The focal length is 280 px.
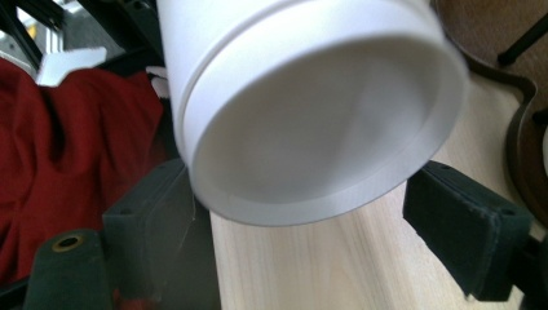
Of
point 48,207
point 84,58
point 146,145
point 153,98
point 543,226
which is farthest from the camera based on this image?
point 84,58

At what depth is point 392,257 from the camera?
15.3 cm

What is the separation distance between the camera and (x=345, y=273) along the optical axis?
15.6cm

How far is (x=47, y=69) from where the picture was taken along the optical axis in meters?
0.992

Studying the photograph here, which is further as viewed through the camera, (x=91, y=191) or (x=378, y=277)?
(x=91, y=191)

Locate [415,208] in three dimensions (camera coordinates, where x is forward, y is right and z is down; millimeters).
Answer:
(92, 47, 18)

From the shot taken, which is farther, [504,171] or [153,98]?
[153,98]

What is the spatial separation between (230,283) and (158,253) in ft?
0.373

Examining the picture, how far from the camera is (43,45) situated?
4.136ft

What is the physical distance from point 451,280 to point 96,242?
0.534 feet

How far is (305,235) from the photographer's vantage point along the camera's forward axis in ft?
0.544

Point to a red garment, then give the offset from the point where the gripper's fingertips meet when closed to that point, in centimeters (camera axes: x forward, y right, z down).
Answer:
(58, 149), offset (11.2, -18.2, -1.3)

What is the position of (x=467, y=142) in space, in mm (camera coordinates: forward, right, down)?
(159, 111, -7)

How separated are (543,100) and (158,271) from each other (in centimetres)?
19.5

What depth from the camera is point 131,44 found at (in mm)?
475

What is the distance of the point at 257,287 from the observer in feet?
0.541

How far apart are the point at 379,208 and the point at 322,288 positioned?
0.056 metres

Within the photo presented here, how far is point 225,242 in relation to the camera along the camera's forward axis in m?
0.175
